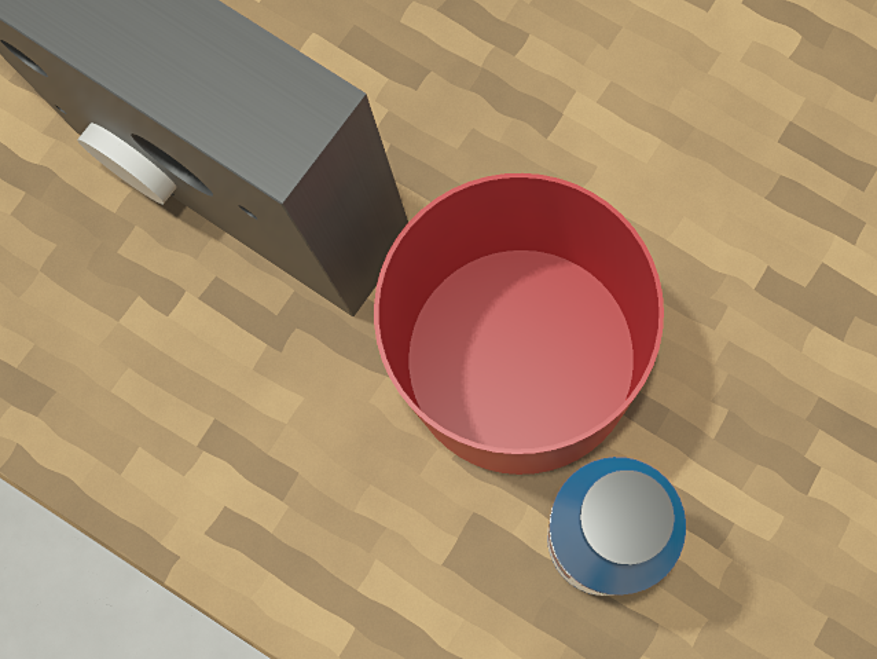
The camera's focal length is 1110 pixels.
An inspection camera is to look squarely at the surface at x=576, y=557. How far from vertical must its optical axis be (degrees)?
around 66°
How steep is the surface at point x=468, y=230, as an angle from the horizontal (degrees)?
around 89°
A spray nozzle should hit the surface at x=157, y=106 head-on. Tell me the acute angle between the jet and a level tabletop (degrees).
around 90°
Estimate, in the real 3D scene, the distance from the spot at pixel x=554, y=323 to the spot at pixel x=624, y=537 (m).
around 0.16 m
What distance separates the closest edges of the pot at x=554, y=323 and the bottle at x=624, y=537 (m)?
around 0.01 m
